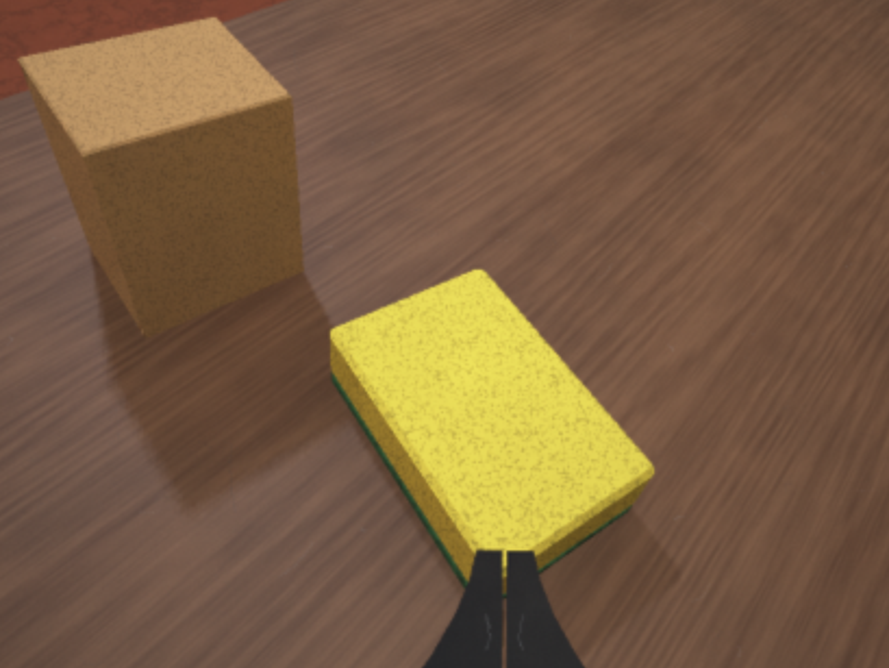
How much should the hand move in the plane normal to the approach direction to point right at the box located at (174, 166) (cm)? No need to be exact. The move is 10 centimeters to the left and 8 centimeters up.
Along the approach vector, what's the offset from the TCP to the sponge located at (485, 425) (cm)? No need to be exact. 8 centimeters.
Is the point at (105, 562) left or right of the robot hand? That's left.
What lateral correction lines the TCP up with the point at (779, 566) (cm)? No need to be exact. Best guess: 9 centimeters to the right.
